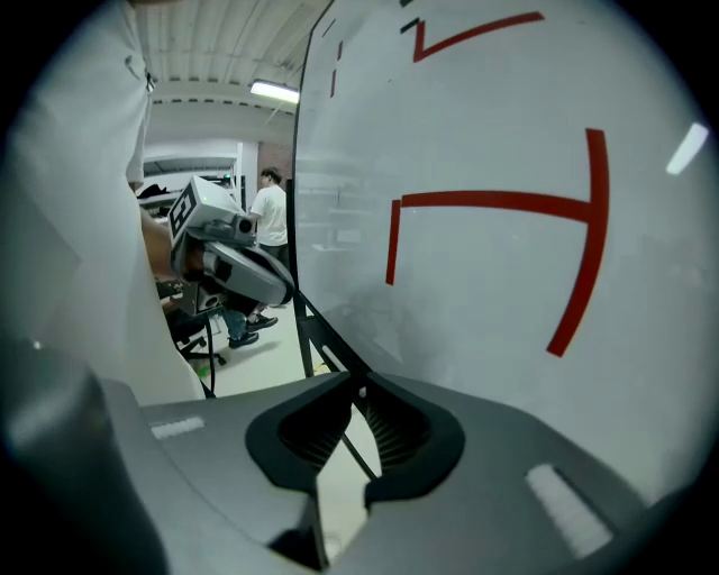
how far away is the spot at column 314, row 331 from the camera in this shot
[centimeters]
31.5 cm from the camera.

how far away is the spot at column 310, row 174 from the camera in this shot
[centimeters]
28.8 cm from the camera.

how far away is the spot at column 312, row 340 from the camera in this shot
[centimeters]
28.8 cm from the camera.

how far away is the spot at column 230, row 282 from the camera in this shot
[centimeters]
14.2 cm from the camera.

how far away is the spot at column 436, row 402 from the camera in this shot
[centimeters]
6.1 cm from the camera.

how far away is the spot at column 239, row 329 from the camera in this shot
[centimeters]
117.0 cm from the camera.

